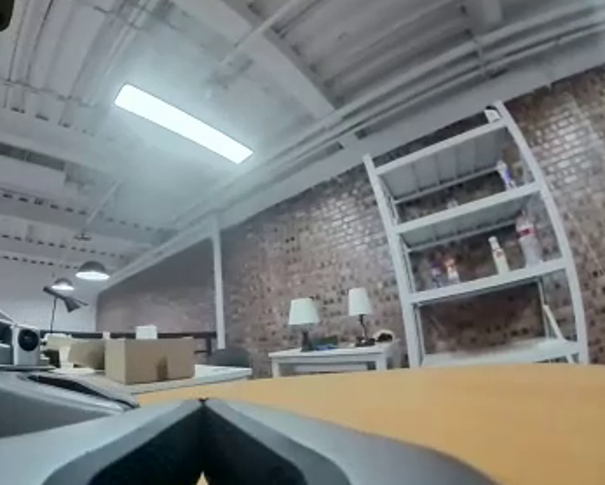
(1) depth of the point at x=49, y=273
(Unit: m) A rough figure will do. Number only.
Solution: 3.5
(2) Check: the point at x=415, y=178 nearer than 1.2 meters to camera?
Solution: no
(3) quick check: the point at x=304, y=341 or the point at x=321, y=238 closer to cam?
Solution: point at x=304, y=341
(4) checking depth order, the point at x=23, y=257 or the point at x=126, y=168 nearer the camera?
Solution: point at x=126, y=168
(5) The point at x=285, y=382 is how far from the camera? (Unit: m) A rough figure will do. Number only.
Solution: 0.7
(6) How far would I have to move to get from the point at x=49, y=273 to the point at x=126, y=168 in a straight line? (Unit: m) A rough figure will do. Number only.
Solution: 3.6
